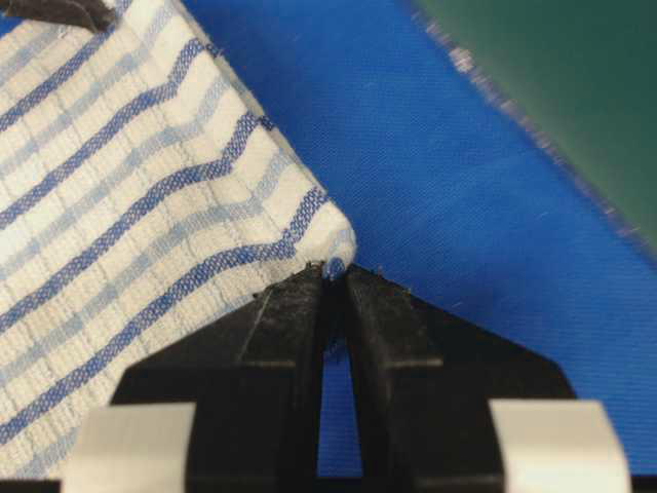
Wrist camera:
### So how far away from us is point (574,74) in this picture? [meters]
0.206

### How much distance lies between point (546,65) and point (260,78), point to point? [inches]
3.5

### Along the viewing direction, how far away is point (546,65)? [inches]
8.2

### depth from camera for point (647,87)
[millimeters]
206

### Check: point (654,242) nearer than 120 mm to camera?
no

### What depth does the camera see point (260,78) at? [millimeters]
202

